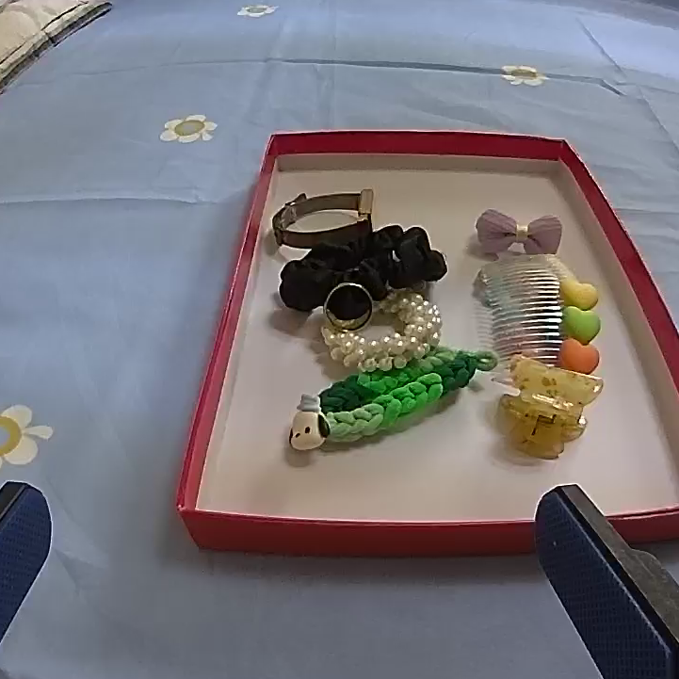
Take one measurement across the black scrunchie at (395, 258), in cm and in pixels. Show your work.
Physical size ≈ 7.9 cm
Edges: (278, 292), (432, 249)
Apparent size = √((432 - 278)² + (292 - 249)²) = 160 px
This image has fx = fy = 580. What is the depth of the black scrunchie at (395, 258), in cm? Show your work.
Depth = focal length × physical size / apparent size = 580 × 7.9 / 160 = 28.6 cm
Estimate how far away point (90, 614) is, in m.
0.184
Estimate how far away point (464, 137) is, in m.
0.381
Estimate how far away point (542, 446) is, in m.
0.223
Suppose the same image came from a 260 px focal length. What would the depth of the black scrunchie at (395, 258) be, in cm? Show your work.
Depth = focal length × physical size / apparent size = 260 × 7.9 / 160 = 12.8 cm
